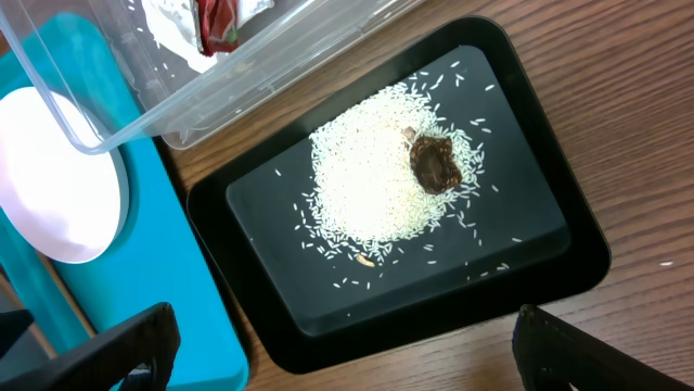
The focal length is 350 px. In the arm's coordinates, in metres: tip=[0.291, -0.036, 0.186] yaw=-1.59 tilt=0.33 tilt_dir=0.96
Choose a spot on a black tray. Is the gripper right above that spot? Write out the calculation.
Black tray: pixel (323, 325)
Where the gripper would land: (413, 182)
Error right in the image ≈ -0.077 m
Error up in the image ≈ -0.143 m
Image right, in the arm's axes = (cos(yaw), sin(yaw)) = (cos(-1.59), sin(-1.59)) = (-0.019, -1.000)
Image up, in the arm's axes = (-sin(yaw), cos(yaw)) = (1.000, -0.019)
Move = error right × image right + error up × image up = -0.077 × (-0.019, -1.000) + (-0.143) × (1.000, -0.019) = (-0.142, 0.080) m
Goal = tip + move = (0.291, -0.036) + (-0.142, 0.080) = (0.149, 0.044) m
Distance to move = √((-0.142)² + 0.080²) = 0.163 m
Lined up (within 0.02 m)? 0.163 ≥ 0.02, so no
